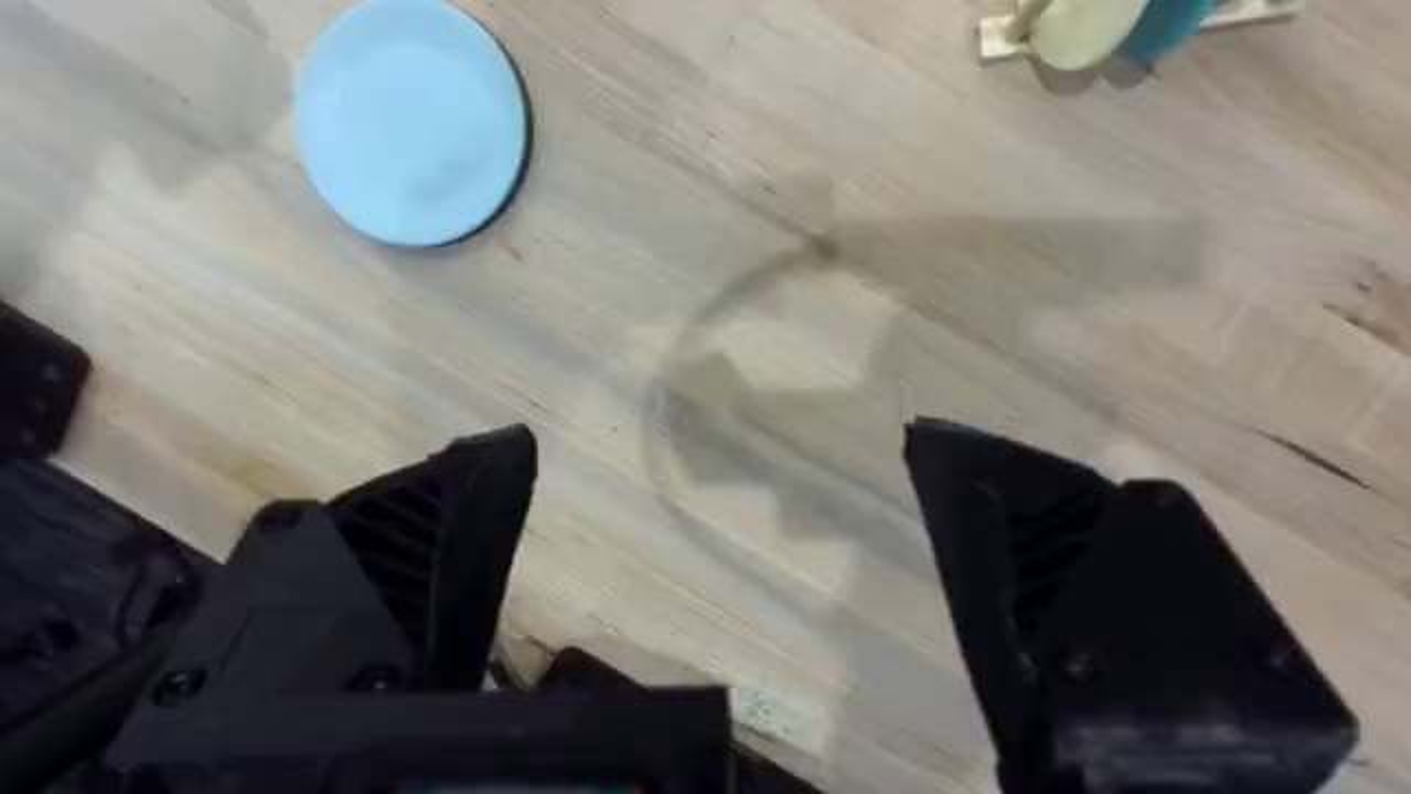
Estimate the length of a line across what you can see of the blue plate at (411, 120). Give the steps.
Real size ~ 12.0 cm
Opposite edges: (292, 123), (530, 123)
Apparent size = 530 - 292 = 238 px
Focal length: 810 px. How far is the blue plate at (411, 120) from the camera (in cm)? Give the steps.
Distance from the camera = focal length * real size / apparent size = 810 * 12.0 / 238 = 40.8 cm
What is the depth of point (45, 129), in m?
0.415
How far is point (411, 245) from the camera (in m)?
0.403
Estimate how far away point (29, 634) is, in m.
1.586
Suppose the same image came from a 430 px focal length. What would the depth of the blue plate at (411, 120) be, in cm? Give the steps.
Distance from the camera = focal length * real size / apparent size = 430 * 12.0 / 238 = 21.7 cm
